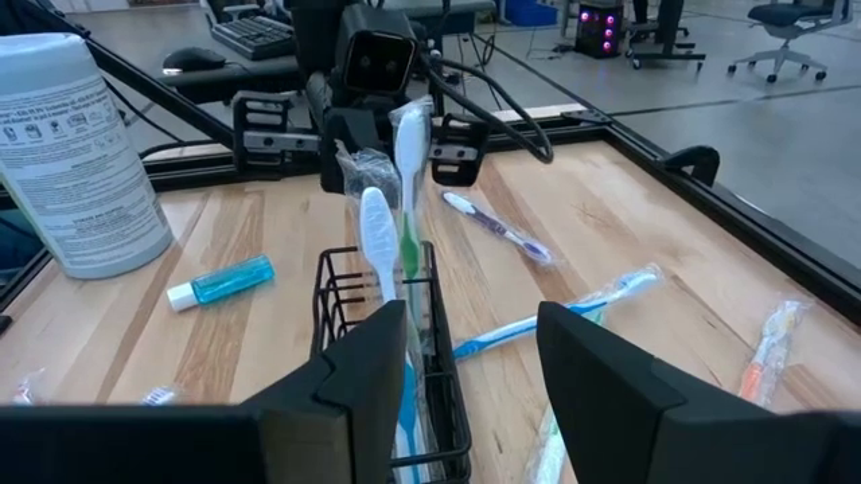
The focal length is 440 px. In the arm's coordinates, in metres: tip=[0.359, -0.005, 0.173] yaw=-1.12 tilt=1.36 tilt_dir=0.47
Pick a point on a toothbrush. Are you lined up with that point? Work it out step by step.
Toothbrush: pixel (536, 250)
Where the gripper would land if lowered straight down: below the image
Error right in the image ≈ 0.085 m
Error up in the image ≈ 0.286 m
Image right, in the arm's axes = (cos(yaw), sin(yaw)) = (cos(-1.12), sin(-1.12)) = (0.436, -0.900)
Image up, in the arm's axes = (-sin(yaw), cos(yaw)) = (0.900, 0.436)
Move = error right × image right + error up × image up = 0.085 × (0.436, -0.900) + 0.286 × (0.900, 0.436) = (0.294, 0.048) m
New position = tip + move = (0.359, -0.005) + (0.294, 0.048) = (0.653, 0.043) m
Distance to move = √(0.294² + 0.048²) = 0.298 m
Lined up (within 0.02 m)? 0.298 ≥ 0.02, so no
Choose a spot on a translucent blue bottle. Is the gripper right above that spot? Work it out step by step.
Translucent blue bottle: pixel (232, 280)
Where the gripper would land if lowered straight down: below the image
Error right in the image ≈ -0.205 m
Error up in the image ≈ 0.238 m
Image right, in the arm's axes = (cos(yaw), sin(yaw)) = (cos(-1.12), sin(-1.12)) = (0.436, -0.900)
Image up, in the arm's axes = (-sin(yaw), cos(yaw)) = (0.900, 0.436)
Move = error right × image right + error up × image up = -0.205 × (0.436, -0.900) + 0.238 × (0.900, 0.436) = (0.125, 0.288) m
New position = tip + move = (0.359, -0.005) + (0.125, 0.288) = (0.484, 0.283) m
Distance to move = √(0.125² + 0.288²) = 0.314 m
Lined up (within 0.02 m)? 0.314 ≥ 0.02, so no
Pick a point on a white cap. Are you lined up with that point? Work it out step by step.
White cap: pixel (180, 295)
Where the gripper would land if lowered straight down: below the image
Error right in the image ≈ -0.244 m
Error up in the image ≈ 0.218 m
Image right, in the arm's axes = (cos(yaw), sin(yaw)) = (cos(-1.12), sin(-1.12)) = (0.436, -0.900)
Image up, in the arm's axes = (-sin(yaw), cos(yaw)) = (0.900, 0.436)
Move = error right × image right + error up × image up = -0.244 × (0.436, -0.900) + 0.218 × (0.900, 0.436) = (0.090, 0.315) m
New position = tip + move = (0.359, -0.005) + (0.090, 0.315) = (0.449, 0.310) m
Distance to move = √(0.090² + 0.315²) = 0.328 m
Lined up (within 0.02 m)? 0.328 ≥ 0.02, so no
